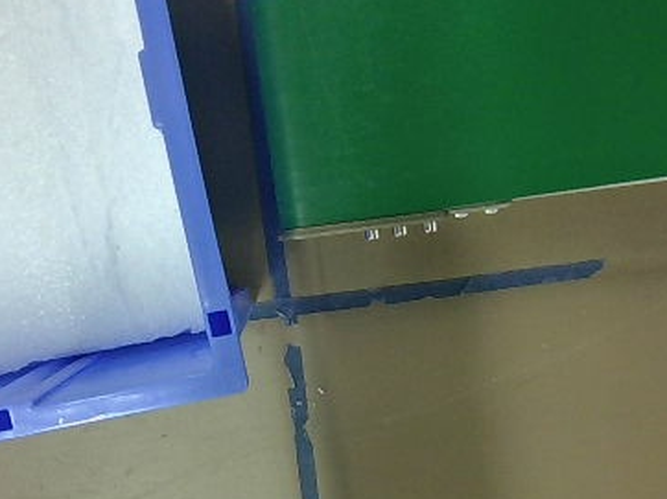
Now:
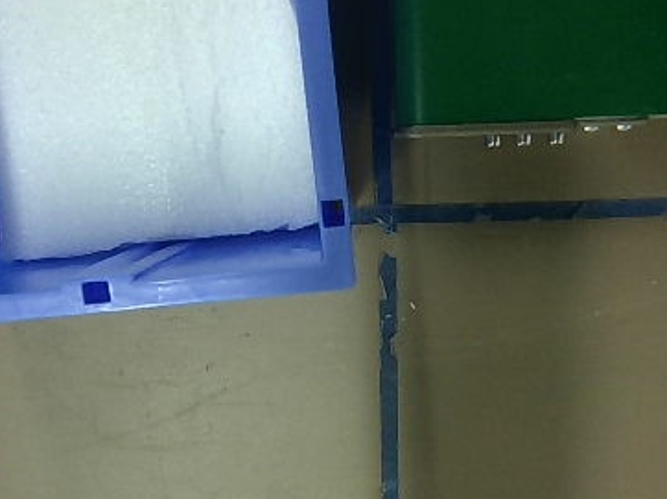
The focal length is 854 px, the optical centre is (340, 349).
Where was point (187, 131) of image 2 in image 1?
[83, 250]
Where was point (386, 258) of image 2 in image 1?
[290, 349]
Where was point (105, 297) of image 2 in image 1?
[7, 425]
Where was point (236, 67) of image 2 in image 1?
[125, 186]
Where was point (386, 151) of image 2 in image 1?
[279, 251]
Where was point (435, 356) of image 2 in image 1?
[348, 437]
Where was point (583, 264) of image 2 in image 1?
[476, 335]
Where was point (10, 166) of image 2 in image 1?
out of view
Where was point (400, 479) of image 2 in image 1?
out of view
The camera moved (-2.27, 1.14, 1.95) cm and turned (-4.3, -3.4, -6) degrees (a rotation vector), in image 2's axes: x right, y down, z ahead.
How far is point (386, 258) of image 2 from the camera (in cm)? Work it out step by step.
In image 1: (290, 349)
Lens distortion: small
Corrected for the turn = (290, 349) rotated by (4.3, 3.4, 6) degrees = (344, 282)
Disparity in x = 344 − 386 = -42 px
Pixels from centre = 344 − 340 = 4 px
Depth = (focal length × move right − pixels from centre × move ahead) / disparity = (854 × (-2.27) − 4 × 1.95) / (-42) = (-1938.58 − 7.8) / (-42) = -1946.38 / (-42) = 46.3 cm
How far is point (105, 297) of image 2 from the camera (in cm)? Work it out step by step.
In image 1: (7, 425)
Lens distortion: small
Corrected for the turn = (7, 425) rotated by (4.3, 3.4, 6) degrees = (62, 328)
Disparity in x = 62 − 105 = -43 px
Pixels from centre = 62 − 340 = -278 px
Depth = (focal length × move right − pixels from centre × move ahead) / disparity = (854 × (-2.27) − (-278) × 1.95) / (-43) = (-1938.58 − (-542.1)) / (-43) = -1396.48 / (-43) = 32.5 cm
